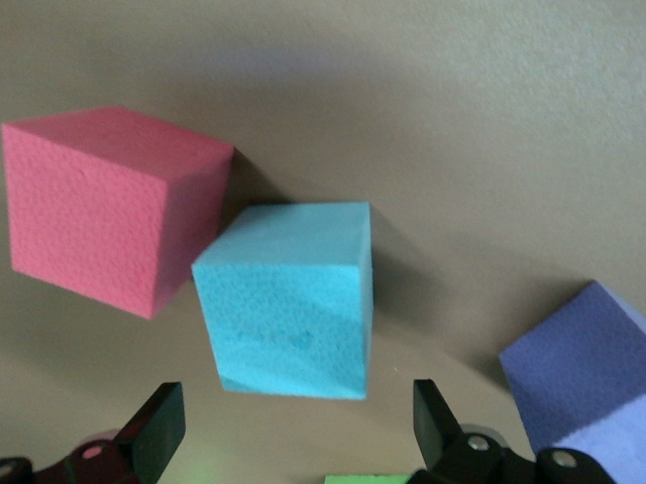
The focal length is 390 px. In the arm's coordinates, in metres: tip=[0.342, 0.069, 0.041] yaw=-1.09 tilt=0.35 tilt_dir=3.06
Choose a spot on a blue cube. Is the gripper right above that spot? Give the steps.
Blue cube: pixel (284, 281)
Spot straight below the gripper: (320, 321)
Offset right in the image: about 0.001 m
Offset up in the image: about 0.058 m
Image right, in the arm's axes = (cos(yaw), sin(yaw)) = (cos(-1.09), sin(-1.09)) = (0.462, -0.887)
Image up, in the arm's axes = (-sin(yaw), cos(yaw)) = (0.887, 0.462)
Move = offset right * image right + offset up * image up = 0.001 * (0.462, -0.887) + 0.058 * (0.887, 0.462) = (0.052, 0.026) m
Target = tip + move = (0.342, 0.069) + (0.052, 0.026) = (0.394, 0.095) m
Length of the move = sqrt(0.052^2 + 0.026^2) = 0.058 m
Lined up (within 0.02 m)? 0.058 >= 0.02, so no
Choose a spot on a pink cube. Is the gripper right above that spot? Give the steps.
Pink cube: pixel (115, 191)
Spot straight below the gripper: (320, 321)
Offset right in the image: about -0.056 m
Offset up in the image: about 0.085 m
Image right, in the arm's axes = (cos(yaw), sin(yaw)) = (cos(-1.09), sin(-1.09)) = (0.462, -0.887)
Image up, in the arm's axes = (-sin(yaw), cos(yaw)) = (0.887, 0.462)
Move = offset right * image right + offset up * image up = -0.056 * (0.462, -0.887) + 0.085 * (0.887, 0.462) = (0.050, 0.089) m
Target = tip + move = (0.342, 0.069) + (0.050, 0.089) = (0.392, 0.158) m
Length of the move = sqrt(0.050^2 + 0.089^2) = 0.102 m
Lined up (within 0.02 m)? 0.102 >= 0.02, so no
